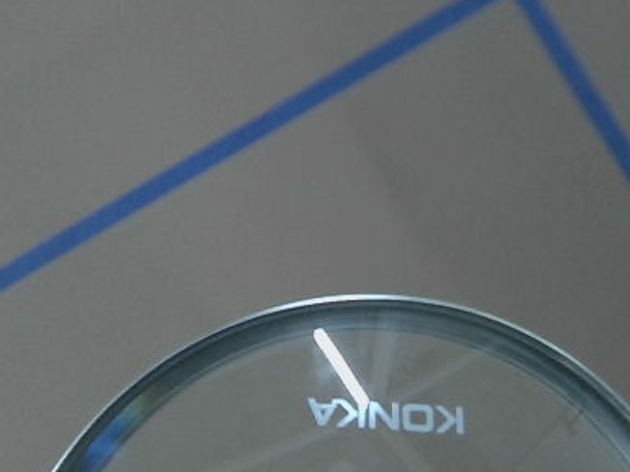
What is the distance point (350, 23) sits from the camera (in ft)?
1.171

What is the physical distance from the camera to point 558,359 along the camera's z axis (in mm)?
210

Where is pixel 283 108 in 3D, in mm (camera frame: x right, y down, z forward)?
(-15, -59, 358)

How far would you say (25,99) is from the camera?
14.52 inches

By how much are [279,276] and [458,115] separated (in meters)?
0.111

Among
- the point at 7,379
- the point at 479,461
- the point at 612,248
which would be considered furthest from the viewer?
the point at 7,379

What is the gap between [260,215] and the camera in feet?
1.171

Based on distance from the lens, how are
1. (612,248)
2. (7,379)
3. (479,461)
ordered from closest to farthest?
1. (479,461)
2. (612,248)
3. (7,379)

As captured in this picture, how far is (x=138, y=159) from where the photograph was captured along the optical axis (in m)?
0.363

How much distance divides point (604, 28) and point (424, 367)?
0.211 meters

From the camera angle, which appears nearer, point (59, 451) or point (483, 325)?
point (483, 325)

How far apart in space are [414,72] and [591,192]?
0.098m

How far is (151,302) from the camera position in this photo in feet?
1.181

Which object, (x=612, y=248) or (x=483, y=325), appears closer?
(x=483, y=325)

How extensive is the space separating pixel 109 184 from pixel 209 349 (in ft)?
0.566

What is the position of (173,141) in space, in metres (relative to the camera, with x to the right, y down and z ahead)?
(-0.066, -0.044, 0.362)

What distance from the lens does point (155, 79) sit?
36.4 cm

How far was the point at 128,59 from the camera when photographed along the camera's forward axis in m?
0.365

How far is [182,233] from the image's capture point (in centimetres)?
36.0

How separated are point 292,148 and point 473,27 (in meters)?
0.100

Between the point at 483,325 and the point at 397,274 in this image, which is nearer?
the point at 483,325

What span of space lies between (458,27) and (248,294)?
0.157m

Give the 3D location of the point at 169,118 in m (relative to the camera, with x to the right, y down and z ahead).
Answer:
(-0.068, -0.055, 0.362)
